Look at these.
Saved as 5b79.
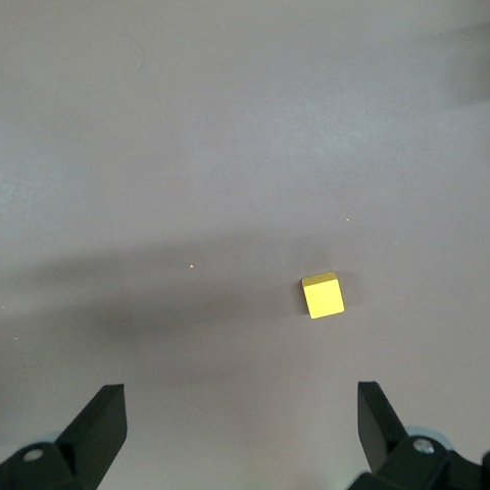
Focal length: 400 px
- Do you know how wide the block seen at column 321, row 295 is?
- I'd say 52 mm.
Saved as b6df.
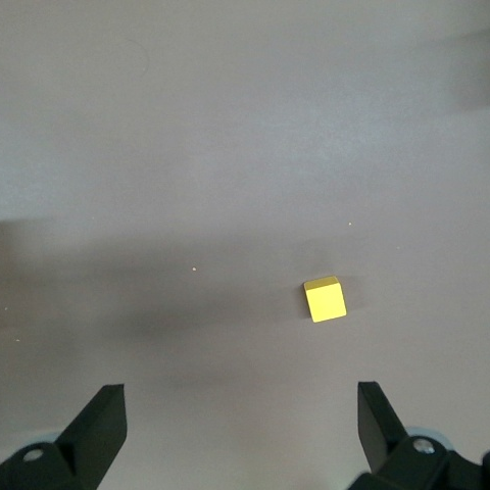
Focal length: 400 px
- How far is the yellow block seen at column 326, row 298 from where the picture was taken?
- The yellow block seen at column 326, row 298 sits about 557 mm away.
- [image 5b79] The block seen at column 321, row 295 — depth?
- Roughly 557 mm.
